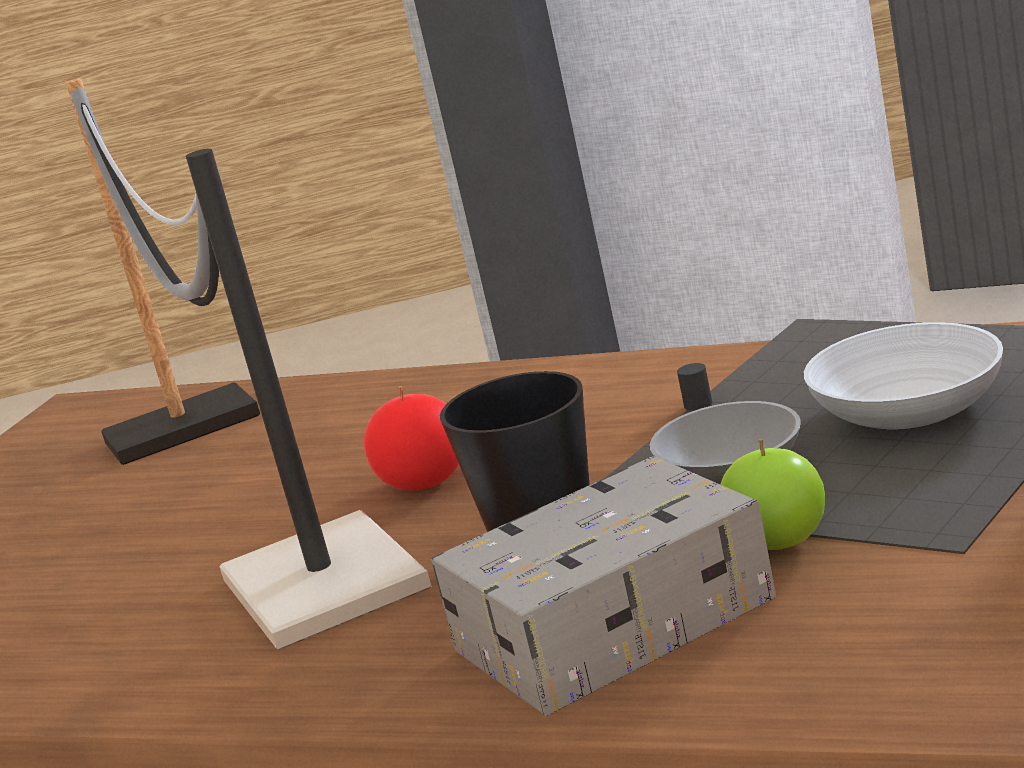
What's the camera's distance to the cup at pixel (523, 452) (centimetres)? -> Depth: 106.4 centimetres.
is the cap at pixel (694, 386) further away than 270 centimetres from cam -> no
What's the depth of the bowl at pixel (905, 374) in this frame (centimetres)? -> I'd say 122.5 centimetres.
From where the camera sits, does the spot at (698, 458) lie nearer than the spot at (737, 524)? -> no
